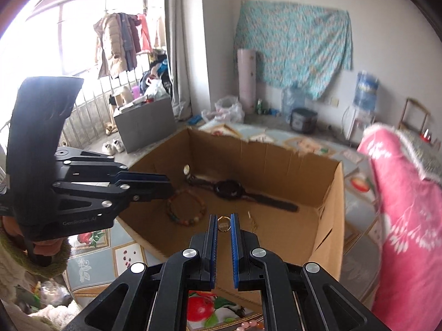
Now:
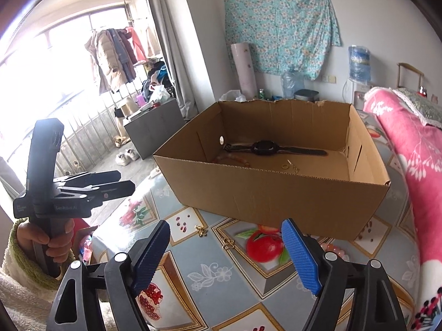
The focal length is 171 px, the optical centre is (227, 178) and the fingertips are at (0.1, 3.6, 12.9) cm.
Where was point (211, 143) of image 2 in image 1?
[173, 171]
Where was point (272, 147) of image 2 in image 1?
[236, 191]
